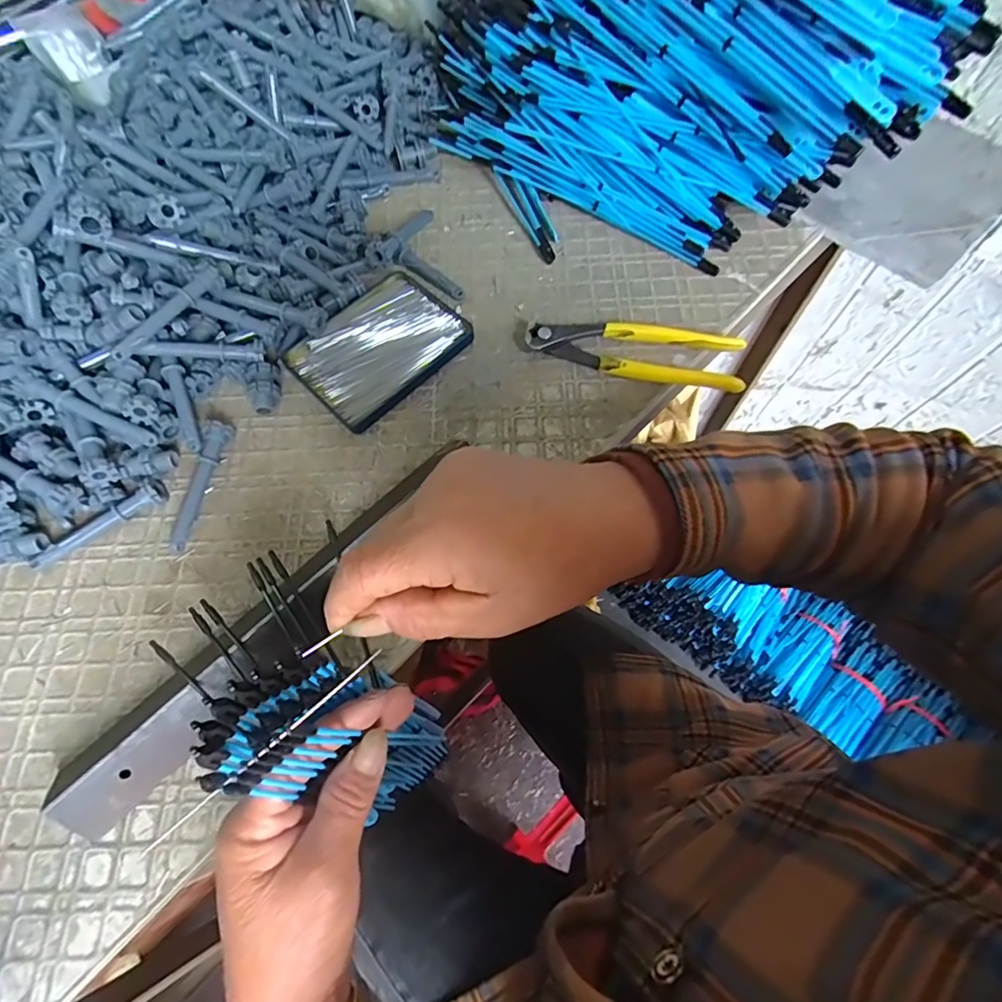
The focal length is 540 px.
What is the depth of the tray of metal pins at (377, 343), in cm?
43.6
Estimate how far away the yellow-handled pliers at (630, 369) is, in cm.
42.0
